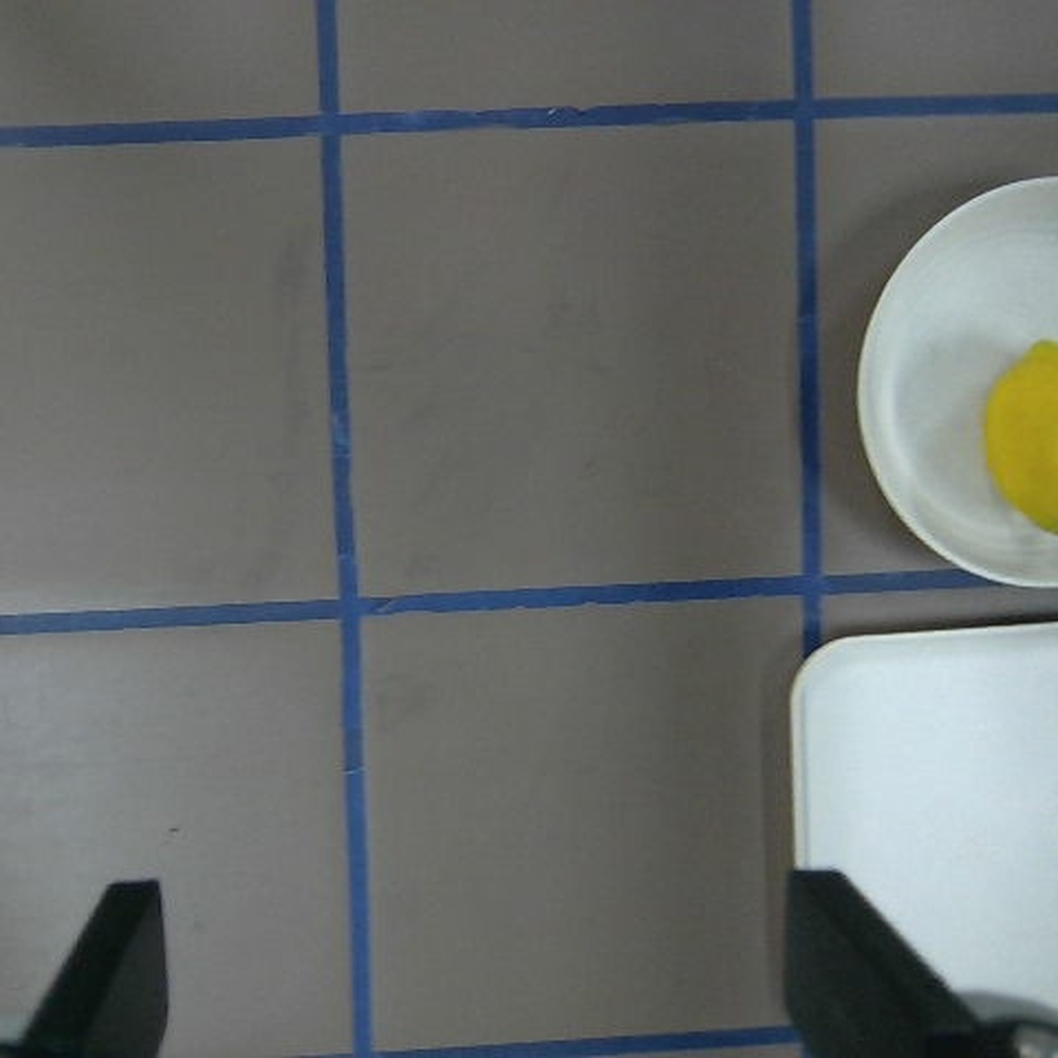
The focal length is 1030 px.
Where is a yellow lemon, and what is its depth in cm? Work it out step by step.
Location: (1043, 439)
Edge pixels: (1038, 344), (1038, 523)
Size in the image = 523 - 344 = 179 px
Physical size ≈ 8.7 cm
Depth = focal length * physical size / size in the image = 1030 * 8.7 / 179 = 50.1 cm
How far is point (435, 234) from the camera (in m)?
0.511
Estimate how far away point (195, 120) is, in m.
0.503
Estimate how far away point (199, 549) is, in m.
0.517
